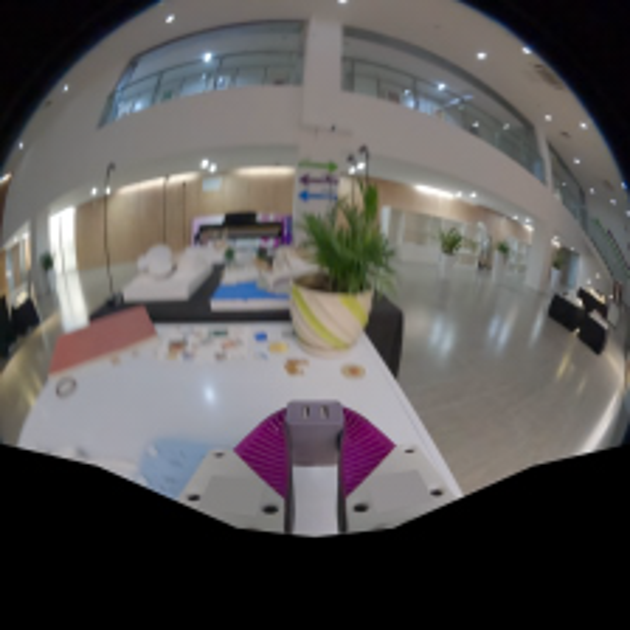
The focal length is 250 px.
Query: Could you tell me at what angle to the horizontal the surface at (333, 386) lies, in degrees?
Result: 0°
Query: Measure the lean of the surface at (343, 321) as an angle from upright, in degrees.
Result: 9°
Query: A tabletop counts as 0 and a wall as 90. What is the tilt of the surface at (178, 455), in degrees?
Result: 2°
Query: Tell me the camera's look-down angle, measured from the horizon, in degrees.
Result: 23°
